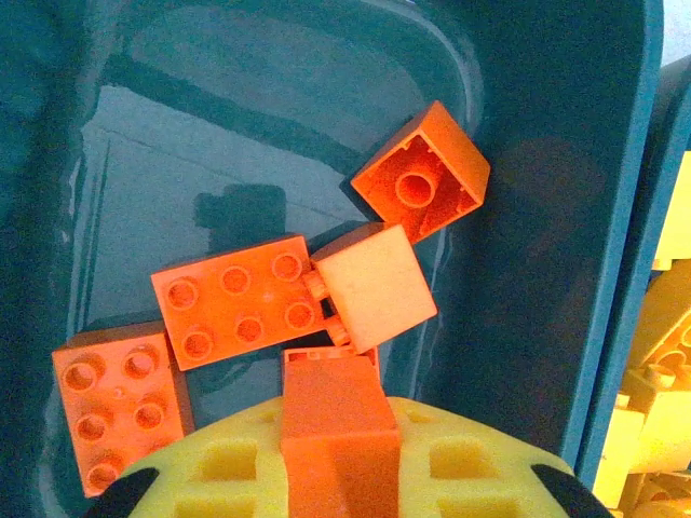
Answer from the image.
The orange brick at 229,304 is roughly 4.3 centimetres across.
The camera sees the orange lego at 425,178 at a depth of 14.4 centimetres.
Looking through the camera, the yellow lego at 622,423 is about 15.4 centimetres away.
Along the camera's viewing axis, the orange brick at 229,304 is 13.1 centimetres out.
